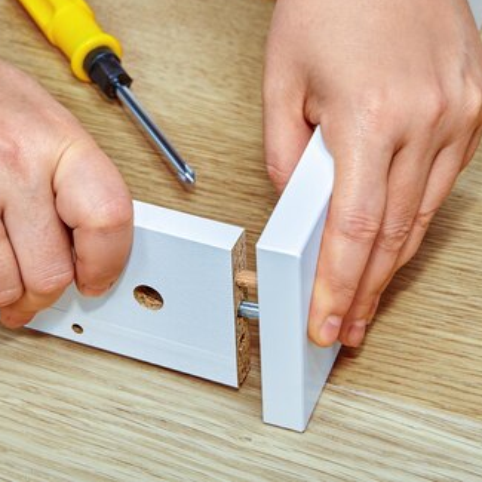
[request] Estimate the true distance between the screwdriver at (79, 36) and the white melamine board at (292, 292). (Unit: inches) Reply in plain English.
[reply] A straight line from the screwdriver at (79, 36) to the white melamine board at (292, 292) would be 8.7 inches long.
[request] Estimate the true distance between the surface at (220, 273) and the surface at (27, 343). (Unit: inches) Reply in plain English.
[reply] A straight line from the surface at (220, 273) to the surface at (27, 343) would be 4.0 inches long.
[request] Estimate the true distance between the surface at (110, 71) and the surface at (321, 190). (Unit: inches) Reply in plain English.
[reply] A straight line from the surface at (110, 71) to the surface at (321, 190) would be 6.9 inches long.
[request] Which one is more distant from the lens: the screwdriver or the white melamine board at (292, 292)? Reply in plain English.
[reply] Between the screwdriver and the white melamine board at (292, 292), the one lying at greater depth is the screwdriver.
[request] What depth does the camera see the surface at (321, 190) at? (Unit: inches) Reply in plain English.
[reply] The surface at (321, 190) sits 27.5 inches from the camera.
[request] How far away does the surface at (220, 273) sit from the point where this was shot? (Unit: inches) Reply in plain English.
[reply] Seen from the camera, the surface at (220, 273) lies at a depth of 27.5 inches.
